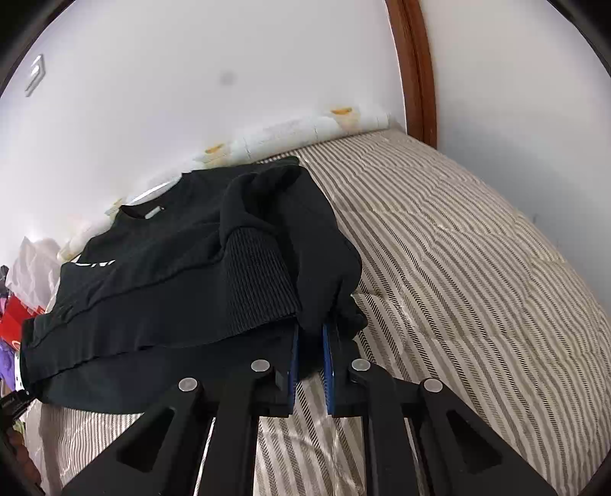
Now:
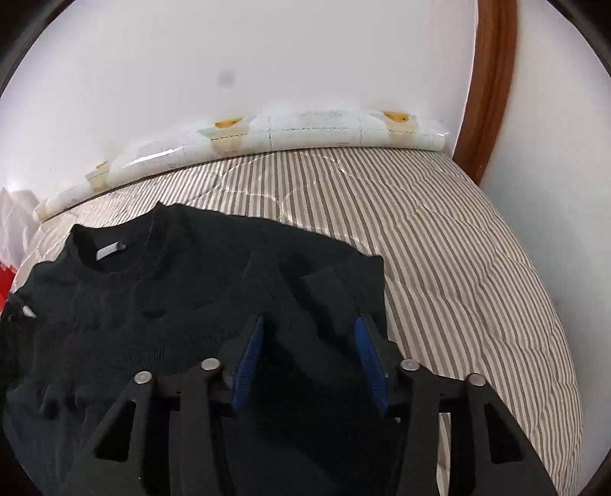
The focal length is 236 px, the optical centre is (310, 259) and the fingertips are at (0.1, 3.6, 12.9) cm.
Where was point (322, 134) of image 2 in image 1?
[286, 139]
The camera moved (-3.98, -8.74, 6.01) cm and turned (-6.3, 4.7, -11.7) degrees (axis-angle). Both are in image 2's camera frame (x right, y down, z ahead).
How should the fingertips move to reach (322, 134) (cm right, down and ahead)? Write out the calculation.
Same point in image 1: (286, 139)
Lens distortion: too large to triangulate
Depth by eye ≈ 27.7 cm
Right of the camera ≈ 1.5 cm
Down from the camera ≈ -16.4 cm
Offset = (right, down, depth) − fingertips = (1.5, -16.4, 27.7) − (0.1, 3.6, 12.9) = (1.4, -20.0, 14.8) cm
Between the fingers? no
